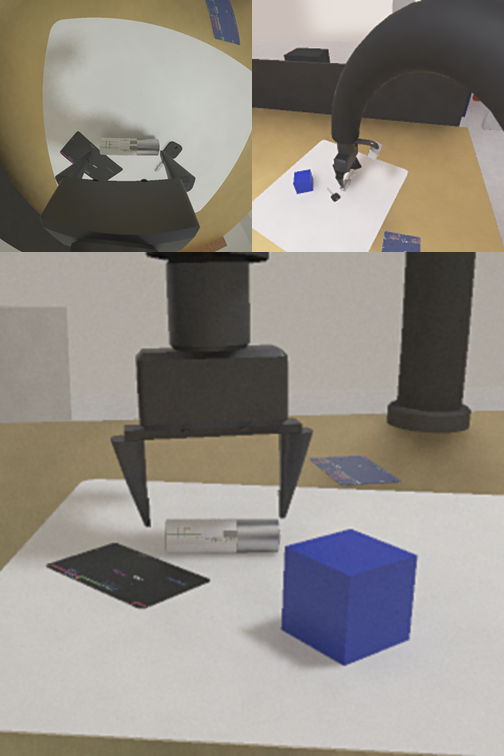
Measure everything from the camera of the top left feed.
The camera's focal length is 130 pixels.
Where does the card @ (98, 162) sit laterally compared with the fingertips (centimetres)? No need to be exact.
Just about 4 cm left.
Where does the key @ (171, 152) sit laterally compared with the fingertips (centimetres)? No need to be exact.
Just about 6 cm right.
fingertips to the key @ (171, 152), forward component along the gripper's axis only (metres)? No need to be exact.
Around 0.02 m forward.
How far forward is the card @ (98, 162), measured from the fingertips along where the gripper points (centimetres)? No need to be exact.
The card @ (98, 162): 2 cm.
